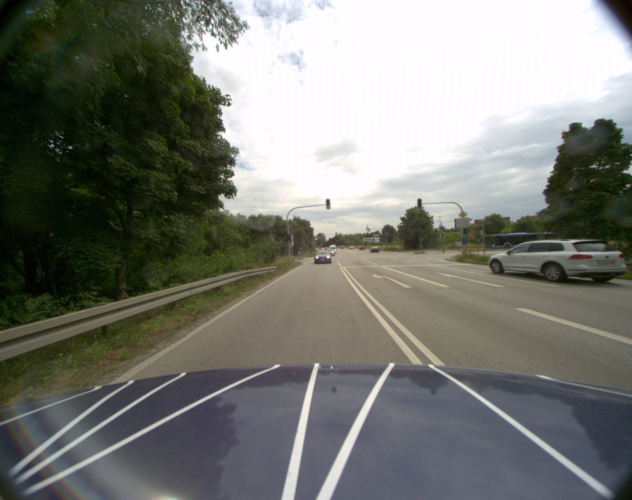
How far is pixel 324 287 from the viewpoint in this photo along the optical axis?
31.6ft

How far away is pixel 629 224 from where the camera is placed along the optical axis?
15562 mm

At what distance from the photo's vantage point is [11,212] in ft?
21.4

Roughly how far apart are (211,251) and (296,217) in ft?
136

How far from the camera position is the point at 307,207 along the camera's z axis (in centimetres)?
2235

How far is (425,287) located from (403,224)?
48487 millimetres

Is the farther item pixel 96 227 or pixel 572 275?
pixel 572 275

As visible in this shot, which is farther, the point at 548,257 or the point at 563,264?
the point at 548,257

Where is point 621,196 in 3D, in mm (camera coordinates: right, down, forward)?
(22141, -4054, 16158)

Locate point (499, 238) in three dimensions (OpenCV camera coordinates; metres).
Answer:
(35.20, -2.63, 42.89)

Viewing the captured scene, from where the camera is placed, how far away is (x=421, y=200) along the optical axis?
2129cm

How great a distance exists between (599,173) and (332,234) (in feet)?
151

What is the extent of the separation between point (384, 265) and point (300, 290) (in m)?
13.1

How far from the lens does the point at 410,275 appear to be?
41.8 feet

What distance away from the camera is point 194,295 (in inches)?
228

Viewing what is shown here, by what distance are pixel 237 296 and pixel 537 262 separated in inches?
482

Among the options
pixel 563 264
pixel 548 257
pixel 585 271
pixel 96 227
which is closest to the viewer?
pixel 96 227

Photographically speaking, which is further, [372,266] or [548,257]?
[372,266]

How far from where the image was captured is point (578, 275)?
791cm

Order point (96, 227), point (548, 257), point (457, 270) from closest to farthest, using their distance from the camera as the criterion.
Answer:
point (96, 227), point (548, 257), point (457, 270)

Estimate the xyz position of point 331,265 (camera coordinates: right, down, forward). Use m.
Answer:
(1.40, 1.31, 21.79)

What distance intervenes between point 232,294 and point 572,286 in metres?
12.6

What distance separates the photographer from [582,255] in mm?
7894
